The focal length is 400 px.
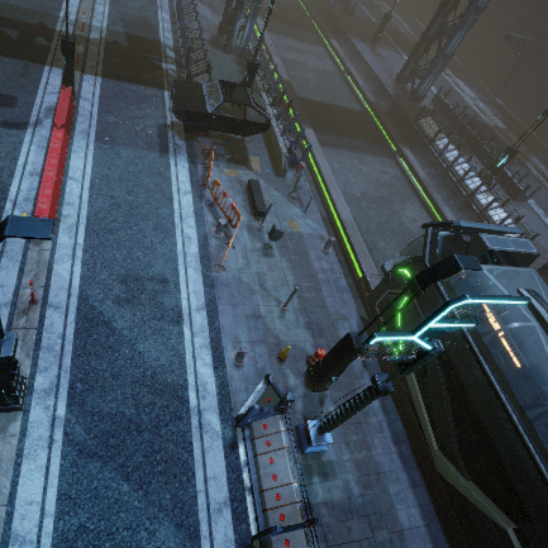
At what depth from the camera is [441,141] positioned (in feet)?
81.2

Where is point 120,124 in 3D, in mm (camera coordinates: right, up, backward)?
(-6204, 6058, -15684)

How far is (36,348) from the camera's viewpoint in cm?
960

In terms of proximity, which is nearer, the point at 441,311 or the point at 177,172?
the point at 441,311

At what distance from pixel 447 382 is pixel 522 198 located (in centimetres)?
1803

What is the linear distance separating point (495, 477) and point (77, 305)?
1088cm

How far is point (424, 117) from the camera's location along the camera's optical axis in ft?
85.5

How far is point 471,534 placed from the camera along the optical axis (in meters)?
10.7

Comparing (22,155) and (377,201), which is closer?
(22,155)

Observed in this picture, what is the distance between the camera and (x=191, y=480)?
9235 mm

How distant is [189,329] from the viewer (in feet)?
37.4

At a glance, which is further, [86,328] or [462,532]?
[462,532]

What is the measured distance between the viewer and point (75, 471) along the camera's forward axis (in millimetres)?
8497

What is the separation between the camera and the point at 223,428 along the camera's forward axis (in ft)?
33.3

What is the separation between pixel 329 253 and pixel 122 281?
768 cm

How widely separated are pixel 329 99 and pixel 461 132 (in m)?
9.30

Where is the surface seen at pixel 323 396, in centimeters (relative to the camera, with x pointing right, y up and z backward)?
(135, -340, -1172)

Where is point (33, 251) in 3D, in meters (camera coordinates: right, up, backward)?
(-6.75, 0.66, -11.00)

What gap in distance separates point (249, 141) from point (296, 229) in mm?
5487

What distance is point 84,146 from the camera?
46.6 ft

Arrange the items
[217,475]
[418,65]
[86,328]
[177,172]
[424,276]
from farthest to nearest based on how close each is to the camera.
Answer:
1. [418,65]
2. [177,172]
3. [86,328]
4. [217,475]
5. [424,276]

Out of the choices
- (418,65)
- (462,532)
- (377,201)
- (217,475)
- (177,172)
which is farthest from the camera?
(418,65)

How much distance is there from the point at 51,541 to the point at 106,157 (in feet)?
37.7
